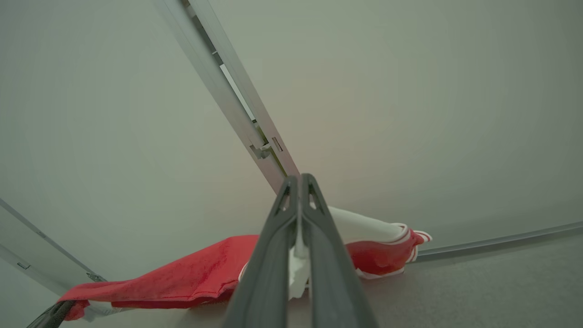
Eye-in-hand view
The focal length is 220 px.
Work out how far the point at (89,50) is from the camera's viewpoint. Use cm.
41.0
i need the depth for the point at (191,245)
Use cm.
67.7
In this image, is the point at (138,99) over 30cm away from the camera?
yes
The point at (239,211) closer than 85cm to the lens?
yes
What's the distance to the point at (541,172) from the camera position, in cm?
40.1
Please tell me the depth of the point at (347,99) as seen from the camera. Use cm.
39.4
